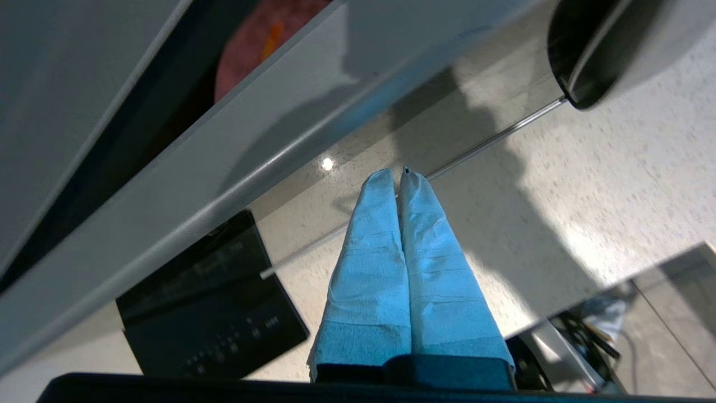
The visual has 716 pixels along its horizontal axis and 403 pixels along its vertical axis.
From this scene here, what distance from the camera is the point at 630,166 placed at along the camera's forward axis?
318 millimetres

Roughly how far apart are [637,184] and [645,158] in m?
0.024

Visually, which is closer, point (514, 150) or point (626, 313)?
point (514, 150)

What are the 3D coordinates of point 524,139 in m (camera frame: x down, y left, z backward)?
(-0.060, -0.160, -0.348)

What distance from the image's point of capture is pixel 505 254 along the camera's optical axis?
0.360m

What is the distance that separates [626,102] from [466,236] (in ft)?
0.609

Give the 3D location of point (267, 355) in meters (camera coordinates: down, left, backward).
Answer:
(0.200, 0.120, -0.468)

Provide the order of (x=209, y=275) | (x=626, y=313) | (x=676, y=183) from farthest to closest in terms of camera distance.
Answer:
(x=626, y=313) → (x=209, y=275) → (x=676, y=183)

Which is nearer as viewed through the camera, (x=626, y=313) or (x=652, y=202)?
(x=652, y=202)

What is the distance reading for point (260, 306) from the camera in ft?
1.526

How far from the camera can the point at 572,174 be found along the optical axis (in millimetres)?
335

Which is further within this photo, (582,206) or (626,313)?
(626,313)

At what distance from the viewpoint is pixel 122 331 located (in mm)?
570

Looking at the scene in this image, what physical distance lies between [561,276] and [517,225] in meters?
0.063

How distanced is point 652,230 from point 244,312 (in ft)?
1.500

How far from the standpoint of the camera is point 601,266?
0.331 m

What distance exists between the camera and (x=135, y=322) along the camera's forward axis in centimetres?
55.5

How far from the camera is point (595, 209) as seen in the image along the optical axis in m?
0.330

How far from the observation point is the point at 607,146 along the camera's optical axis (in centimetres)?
32.4

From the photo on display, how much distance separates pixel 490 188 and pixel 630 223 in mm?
124

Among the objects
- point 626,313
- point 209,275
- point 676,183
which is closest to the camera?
point 676,183

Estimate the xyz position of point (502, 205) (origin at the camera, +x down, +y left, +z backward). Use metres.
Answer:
(0.004, -0.143, -0.359)

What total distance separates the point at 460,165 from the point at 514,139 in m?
0.057
